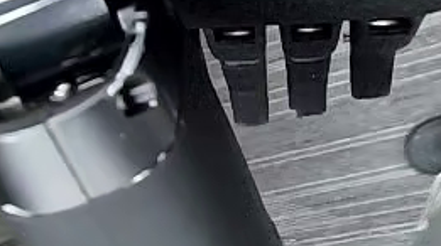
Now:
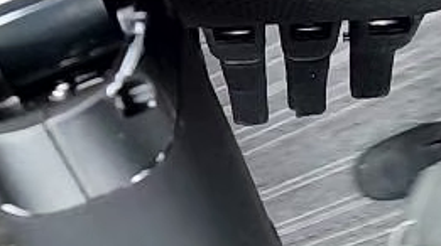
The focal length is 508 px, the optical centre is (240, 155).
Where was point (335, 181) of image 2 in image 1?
[385, 147]
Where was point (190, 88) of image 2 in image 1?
on the gripper
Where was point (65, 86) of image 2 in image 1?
on the gripper
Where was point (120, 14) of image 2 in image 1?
on the gripper
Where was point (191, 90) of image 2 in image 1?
on the gripper
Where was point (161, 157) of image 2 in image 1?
on the gripper
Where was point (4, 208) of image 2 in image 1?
on the gripper
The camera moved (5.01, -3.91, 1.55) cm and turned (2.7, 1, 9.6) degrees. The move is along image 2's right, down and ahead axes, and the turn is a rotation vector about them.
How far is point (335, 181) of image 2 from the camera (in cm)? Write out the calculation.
Match in image 1: (385, 147)
Lens distortion: small
Corrected for the turn = (385, 147) rotated by (-2.7, -1, -9.6) degrees = (374, 148)
Disparity in x = 374 - 335 = 39 px
Pixels from centre = 374 - 240 = 134 px
Depth = (focal length * move right - pixels from centre * move ahead) / disparity = (508 * 5.01 - 134 * 1.55) / 39 = (2545.08 - 207.7) / 39 = 2337.38 / 39 = 59.9 cm
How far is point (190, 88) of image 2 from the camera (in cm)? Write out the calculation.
Match in image 1: it moves with the camera, so can't triangulate
Depth by eye: about 7.1 cm
